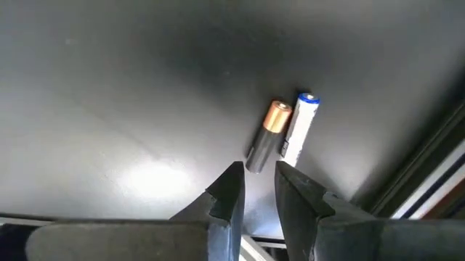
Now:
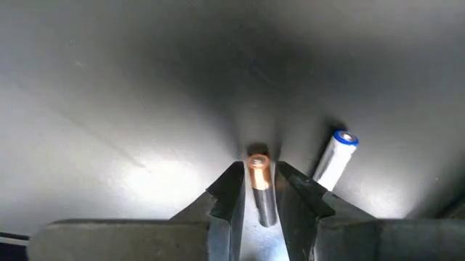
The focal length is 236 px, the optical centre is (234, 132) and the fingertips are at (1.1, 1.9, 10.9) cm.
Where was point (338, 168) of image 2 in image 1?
[305, 125]
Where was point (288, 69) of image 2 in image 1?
[263, 43]
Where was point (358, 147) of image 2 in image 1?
[320, 105]
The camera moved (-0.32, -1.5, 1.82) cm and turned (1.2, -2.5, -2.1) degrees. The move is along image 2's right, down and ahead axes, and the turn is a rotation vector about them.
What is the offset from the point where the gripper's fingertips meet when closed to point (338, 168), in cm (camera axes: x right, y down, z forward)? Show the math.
Match in image 1: (305, 125)
Lens distortion: small
With the camera's turn undone = (305, 125) rotated by (-1.2, 2.5, 2.1) degrees = (316, 133)
Disparity in y = 133 − 168 = -35 px
Pixels from centre = 133 − 132 = 1 px
Depth = (focal length × move down − pixels from centre × move ahead) / disparity = (236 × (-1.5) − 1 × 1.82) / (-35) = (-354 − 1.82) / (-35) = -355.82 / (-35) = 10.2 cm
Right of the camera = (x − centre x) × depth / focal length = (338 − 234) × 10.2 / 236 = 4.5 cm
Down from the camera = (y − centre y) × depth / focal length = (168 − 132) × 10.2 / 236 = 1.6 cm
Offset = (right, down, depth) − fingertips = (4.5, 1.6, 10.2) − (1.1, 1.9, 10.9) = (3.4, -0.3, -0.7) cm
Between the fingers? maybe
